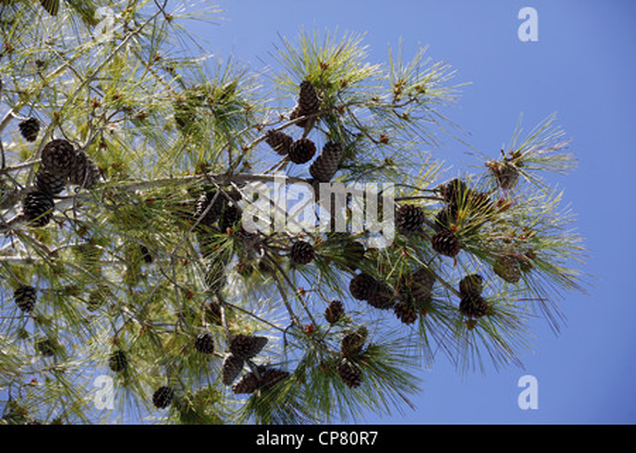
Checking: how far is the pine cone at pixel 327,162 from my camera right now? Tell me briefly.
Close to 187 centimeters.
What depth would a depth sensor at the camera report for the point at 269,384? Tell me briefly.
Around 197 centimeters.
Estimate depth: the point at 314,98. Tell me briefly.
Close to 193 centimeters.
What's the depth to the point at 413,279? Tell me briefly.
Depth: 184 centimeters.
